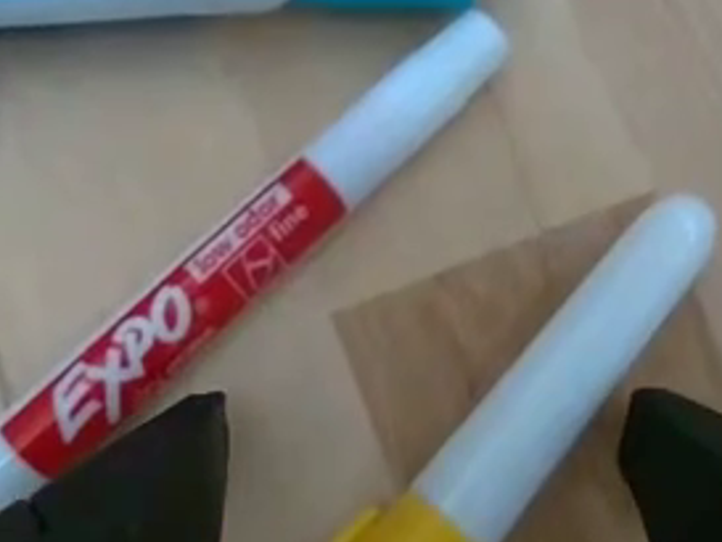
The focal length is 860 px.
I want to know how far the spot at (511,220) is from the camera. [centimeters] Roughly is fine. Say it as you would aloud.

eleven centimetres

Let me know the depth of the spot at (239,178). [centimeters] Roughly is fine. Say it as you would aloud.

eleven centimetres

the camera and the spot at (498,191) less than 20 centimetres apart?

yes

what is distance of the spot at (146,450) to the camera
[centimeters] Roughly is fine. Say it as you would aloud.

eight centimetres

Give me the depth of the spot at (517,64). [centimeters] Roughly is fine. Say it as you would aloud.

twelve centimetres

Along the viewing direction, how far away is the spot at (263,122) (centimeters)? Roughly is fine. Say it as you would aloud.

eleven centimetres

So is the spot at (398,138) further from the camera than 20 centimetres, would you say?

no

